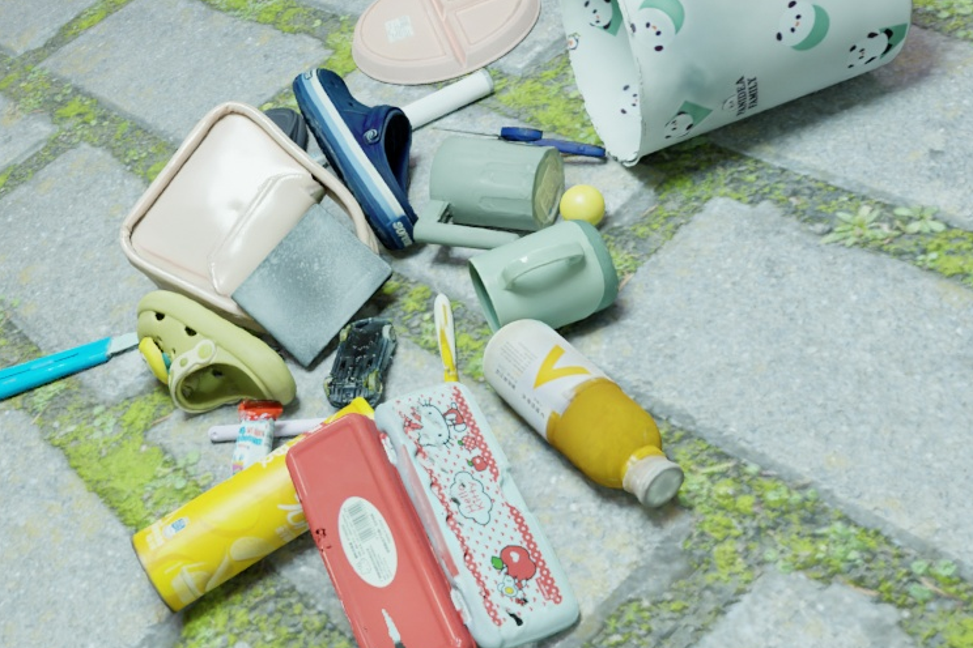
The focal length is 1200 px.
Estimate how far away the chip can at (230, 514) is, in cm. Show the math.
Edge pixels: (132, 541), (298, 440)
Physical size across the line of sight ≈ 15.2 cm
Size in the image = √((298 − 132)² + (541 − 440)²) = 194 px
Distance = focal length × physical size ÷ size in the image = 1200 × 15.2 ÷ 194 = 94.0 cm
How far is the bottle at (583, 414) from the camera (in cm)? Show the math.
Edge pixels: (493, 333), (674, 496)
Physical size across the line of sight ≈ 18.3 cm
Size in the image = √((674 − 493)² + (496 − 333)²) = 244 px
Distance = focal length × physical size ÷ size in the image = 1200 × 18.3 ÷ 244 = 90.0 cm
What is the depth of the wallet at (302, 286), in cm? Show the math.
Edge pixels: (357, 234), (268, 332)
Physical size across the line of sight ≈ 12.1 cm
Size in the image = √((357 − 268)² + (332 − 234)²) = 132 px
Distance = focal length × physical size ÷ size in the image = 1200 × 12.1 ÷ 132 = 110.0 cm
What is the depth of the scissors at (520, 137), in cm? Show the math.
Edge pixels: (465, 130), (604, 159)
Physical size across the line of sight ≈ 13.7 cm
Size in the image = √((604 − 465)² + (159 − 130)²) = 142 px
Distance = focal length × physical size ÷ size in the image = 1200 × 13.7 ÷ 142 = 115.8 cm
